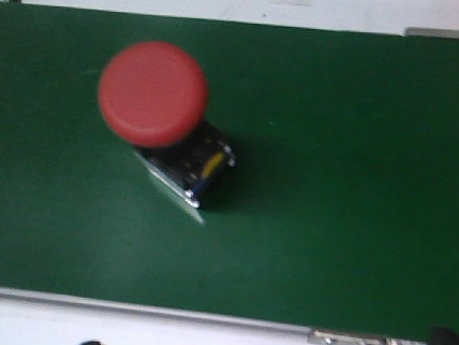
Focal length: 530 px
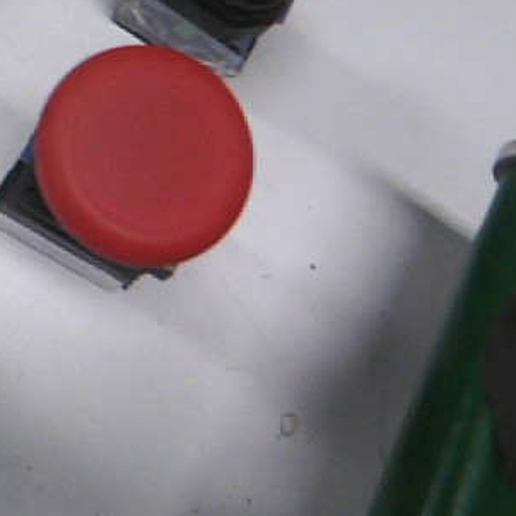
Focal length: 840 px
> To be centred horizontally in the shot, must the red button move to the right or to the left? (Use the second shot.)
Right.
